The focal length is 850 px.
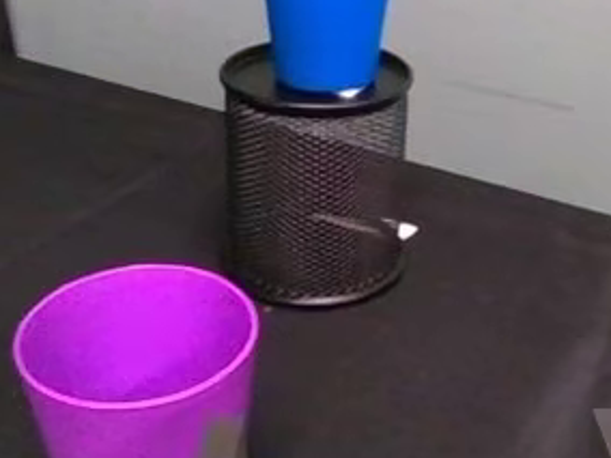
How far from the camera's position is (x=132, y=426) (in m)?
0.204

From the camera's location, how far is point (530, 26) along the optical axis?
709 millimetres

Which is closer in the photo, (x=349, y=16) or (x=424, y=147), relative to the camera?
(x=349, y=16)

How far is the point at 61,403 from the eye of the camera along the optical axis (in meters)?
0.204

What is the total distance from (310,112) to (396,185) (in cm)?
6.5

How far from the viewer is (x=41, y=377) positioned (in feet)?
0.762

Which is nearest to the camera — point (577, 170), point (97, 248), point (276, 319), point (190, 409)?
point (190, 409)

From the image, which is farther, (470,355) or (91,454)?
(470,355)

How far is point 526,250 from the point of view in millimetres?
426

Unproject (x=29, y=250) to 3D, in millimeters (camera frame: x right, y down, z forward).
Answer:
(-134, 10, 421)

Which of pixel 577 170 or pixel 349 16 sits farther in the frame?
pixel 577 170

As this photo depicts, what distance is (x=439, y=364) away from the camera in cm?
34.7

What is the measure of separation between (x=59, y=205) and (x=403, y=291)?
19.3 cm

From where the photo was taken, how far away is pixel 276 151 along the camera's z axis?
0.348 metres

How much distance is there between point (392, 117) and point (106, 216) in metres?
0.178

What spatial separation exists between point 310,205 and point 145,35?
67.7 cm

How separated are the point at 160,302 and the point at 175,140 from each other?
0.942 ft

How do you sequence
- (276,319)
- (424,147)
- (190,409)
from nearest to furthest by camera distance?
(190,409) < (276,319) < (424,147)

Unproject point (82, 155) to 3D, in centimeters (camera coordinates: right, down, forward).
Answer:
(-13.3, -4.5, 51.6)

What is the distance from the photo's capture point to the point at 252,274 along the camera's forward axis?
38.9cm

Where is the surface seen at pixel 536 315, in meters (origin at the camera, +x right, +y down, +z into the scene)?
(0.104, 0.038, 0.378)

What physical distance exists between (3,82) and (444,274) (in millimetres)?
376

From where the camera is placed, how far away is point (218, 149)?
1.730 ft
